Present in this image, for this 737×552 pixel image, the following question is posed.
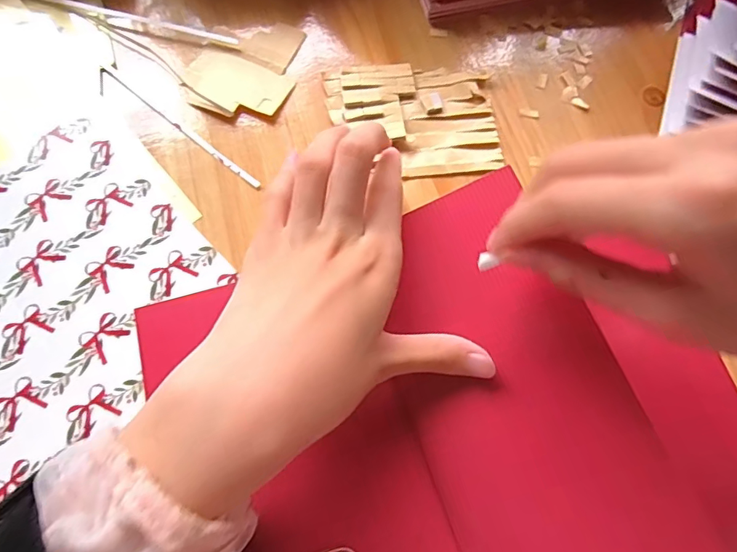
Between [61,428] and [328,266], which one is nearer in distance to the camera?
[328,266]

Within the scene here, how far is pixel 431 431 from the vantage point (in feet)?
0.701

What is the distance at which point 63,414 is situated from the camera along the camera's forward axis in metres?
0.211

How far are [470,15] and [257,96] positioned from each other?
137 mm

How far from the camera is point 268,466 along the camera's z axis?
0.463 ft

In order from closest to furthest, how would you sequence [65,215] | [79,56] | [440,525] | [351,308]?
[351,308] → [440,525] → [65,215] → [79,56]

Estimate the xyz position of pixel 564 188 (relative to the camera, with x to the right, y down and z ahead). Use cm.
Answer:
(5.7, -2.6, 14.2)

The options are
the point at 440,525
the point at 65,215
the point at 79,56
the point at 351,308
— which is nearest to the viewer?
the point at 351,308

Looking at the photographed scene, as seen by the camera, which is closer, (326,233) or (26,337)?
(326,233)

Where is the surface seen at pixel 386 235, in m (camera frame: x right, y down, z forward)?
(0.007, -0.017, 0.196)

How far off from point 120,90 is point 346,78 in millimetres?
127

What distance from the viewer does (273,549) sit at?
0.195 meters

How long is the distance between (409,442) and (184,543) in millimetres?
109

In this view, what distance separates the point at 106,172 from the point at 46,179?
0.030 m

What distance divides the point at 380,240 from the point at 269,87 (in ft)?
0.434

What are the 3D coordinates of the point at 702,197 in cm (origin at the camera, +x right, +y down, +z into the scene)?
(7.8, -1.9, 11.6)

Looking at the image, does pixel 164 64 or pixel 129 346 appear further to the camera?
pixel 164 64

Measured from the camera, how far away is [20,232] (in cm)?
23.4

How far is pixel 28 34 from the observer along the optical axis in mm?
266

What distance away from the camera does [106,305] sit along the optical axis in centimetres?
22.6

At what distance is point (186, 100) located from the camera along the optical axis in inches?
10.26

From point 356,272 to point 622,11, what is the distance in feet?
0.831

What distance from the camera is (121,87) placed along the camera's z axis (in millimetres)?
261
